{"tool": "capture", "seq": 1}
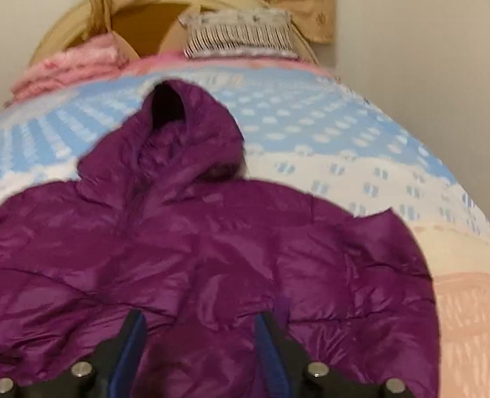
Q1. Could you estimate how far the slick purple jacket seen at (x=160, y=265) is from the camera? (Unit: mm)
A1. That's 196 mm.

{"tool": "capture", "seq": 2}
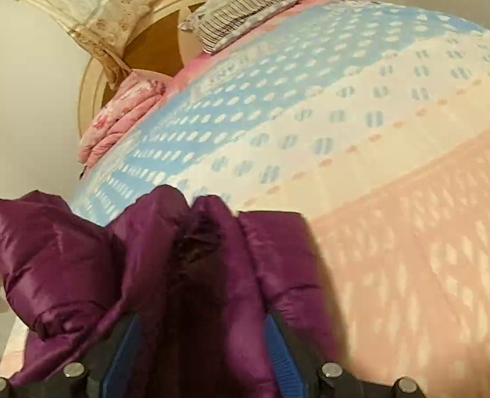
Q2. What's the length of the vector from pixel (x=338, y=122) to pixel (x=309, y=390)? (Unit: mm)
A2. ~291 mm

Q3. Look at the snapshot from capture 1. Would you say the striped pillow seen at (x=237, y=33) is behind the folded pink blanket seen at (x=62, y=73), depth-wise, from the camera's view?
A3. Yes

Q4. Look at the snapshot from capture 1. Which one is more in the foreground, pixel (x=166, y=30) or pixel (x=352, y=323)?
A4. It's pixel (x=352, y=323).

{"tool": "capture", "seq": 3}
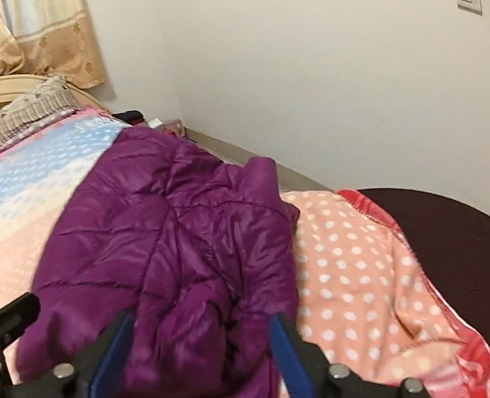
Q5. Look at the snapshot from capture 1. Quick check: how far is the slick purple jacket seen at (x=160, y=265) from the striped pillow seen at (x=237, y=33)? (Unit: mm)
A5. Roughly 1282 mm.

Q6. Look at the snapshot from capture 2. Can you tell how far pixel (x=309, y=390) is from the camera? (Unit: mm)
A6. 60 mm, roughly.

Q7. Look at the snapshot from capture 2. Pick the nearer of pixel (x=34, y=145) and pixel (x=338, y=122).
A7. I'd say pixel (x=338, y=122).

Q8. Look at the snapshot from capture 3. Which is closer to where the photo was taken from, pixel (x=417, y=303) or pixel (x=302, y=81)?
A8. Pixel (x=417, y=303) is the nearer one.

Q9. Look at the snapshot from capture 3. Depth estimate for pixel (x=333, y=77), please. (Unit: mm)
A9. Maybe 967 mm.

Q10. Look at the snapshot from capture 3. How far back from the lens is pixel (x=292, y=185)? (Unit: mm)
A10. I'd estimate 1487 mm.

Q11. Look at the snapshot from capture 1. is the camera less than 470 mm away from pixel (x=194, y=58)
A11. No

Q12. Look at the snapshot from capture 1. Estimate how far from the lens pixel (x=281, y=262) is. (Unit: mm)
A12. Approximately 201 mm.

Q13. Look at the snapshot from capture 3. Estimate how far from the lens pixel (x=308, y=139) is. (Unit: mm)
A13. Roughly 1249 mm.

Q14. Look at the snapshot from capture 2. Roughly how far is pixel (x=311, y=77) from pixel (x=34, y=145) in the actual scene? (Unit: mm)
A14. I'd say 2104 mm.

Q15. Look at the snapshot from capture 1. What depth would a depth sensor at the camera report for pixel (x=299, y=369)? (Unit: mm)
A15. Maybe 66 mm.

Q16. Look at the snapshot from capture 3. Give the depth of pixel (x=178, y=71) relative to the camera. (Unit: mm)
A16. Looks like 1870 mm.

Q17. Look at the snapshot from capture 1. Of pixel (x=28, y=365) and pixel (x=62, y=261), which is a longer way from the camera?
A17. The farther one is pixel (x=62, y=261).

